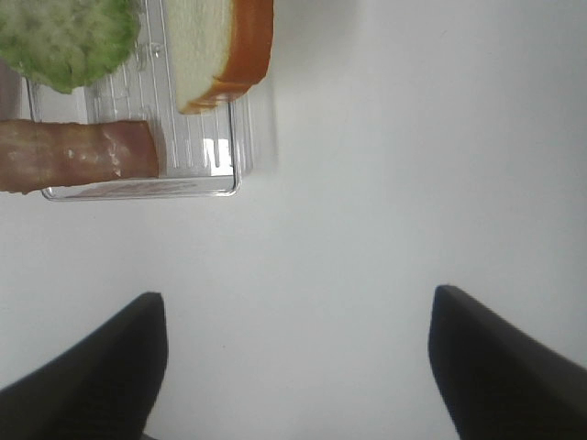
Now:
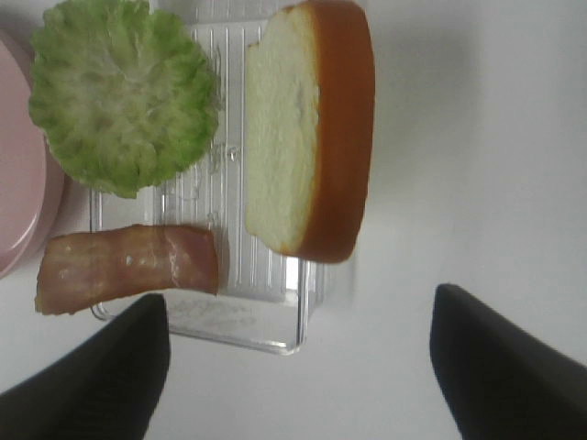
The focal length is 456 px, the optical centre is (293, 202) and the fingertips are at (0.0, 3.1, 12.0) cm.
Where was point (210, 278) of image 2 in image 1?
[150, 163]
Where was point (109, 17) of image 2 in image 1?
out of view
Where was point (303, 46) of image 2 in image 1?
out of view
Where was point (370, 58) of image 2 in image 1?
out of view
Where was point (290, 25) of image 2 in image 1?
out of view
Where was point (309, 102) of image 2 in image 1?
out of view
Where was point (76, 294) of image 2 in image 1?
[27, 176]
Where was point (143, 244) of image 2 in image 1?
[82, 141]
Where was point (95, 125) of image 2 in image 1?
[26, 24]
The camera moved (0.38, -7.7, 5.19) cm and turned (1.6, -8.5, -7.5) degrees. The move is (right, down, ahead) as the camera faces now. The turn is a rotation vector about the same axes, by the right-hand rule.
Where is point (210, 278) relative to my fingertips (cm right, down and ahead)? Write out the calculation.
Same point in image 1: (150, 163)
Lens distortion: small
Corrected for the turn = (150, 163) rotated by (-1.6, 8.5, 7.5) degrees = (227, 164)
Shift in y = 164 − 278 = -114 px
Pixels from centre = 164 − 202 = -38 px
Depth = (focal length × move down − pixels from centre × move ahead) / shift = (456 × (-7.7) − (-38) × 5.19) / (-114) = (-3511.2 − (-197.22)) / (-114) = -3313.98 / (-114) = 29.1 cm
Right of the camera = (x − centre x) × depth / focal length = (210 − 293) × 29.1 / 456 = -5.3 cm
Down from the camera = (y − centre y) × depth / focal length = (278 − 202) × 29.1 / 456 = 4.8 cm
From the fingertips = (right, down, depth) − fingertips = (-5.3, 4.8, 29.1) − (0.0, 3.1, 12.0) = (-5.3, 1.7, 17.1) cm
Between the fingers? no
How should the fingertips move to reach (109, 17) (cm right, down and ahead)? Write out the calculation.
Same point in image 1: out of view, so can't triangulate
Depth by eye ≈ 25.3 cm
Right of the camera ≈ -10.1 cm
Down from the camera ≈ -10.1 cm
From the fingertips = (right, down, depth) − fingertips = (-10.1, -10.1, 25.3) − (0.0, 3.1, 12.0) = (-10.1, -13.2, 13.3) cm
Between the fingers? no
